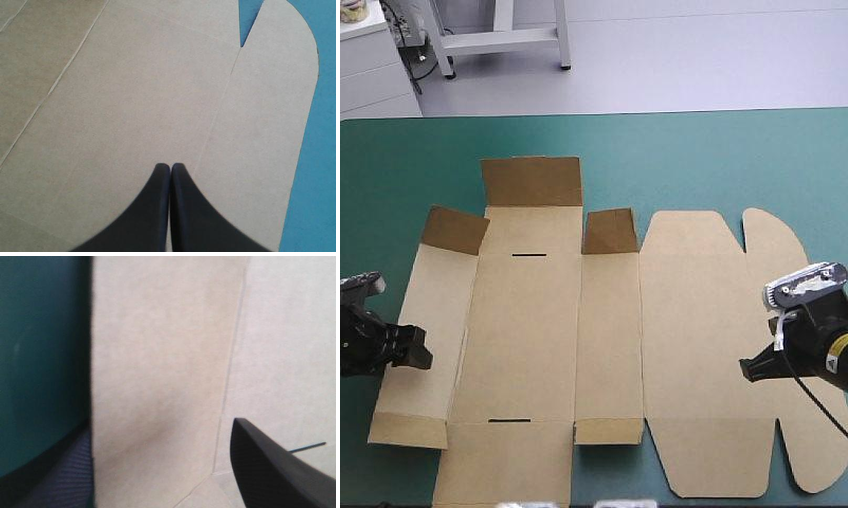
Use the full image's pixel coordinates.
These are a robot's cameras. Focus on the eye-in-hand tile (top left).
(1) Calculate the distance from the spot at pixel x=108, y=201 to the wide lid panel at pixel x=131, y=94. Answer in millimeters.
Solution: 118 mm
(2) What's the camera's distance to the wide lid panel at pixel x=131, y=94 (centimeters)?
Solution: 30.1 cm
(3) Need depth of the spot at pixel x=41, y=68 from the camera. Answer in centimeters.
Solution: 30.4 cm
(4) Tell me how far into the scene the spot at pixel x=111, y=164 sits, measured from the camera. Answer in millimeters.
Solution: 272 mm
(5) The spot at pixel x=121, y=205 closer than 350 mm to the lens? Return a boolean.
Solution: true
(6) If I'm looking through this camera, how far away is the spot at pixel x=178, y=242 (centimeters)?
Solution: 7.5 cm
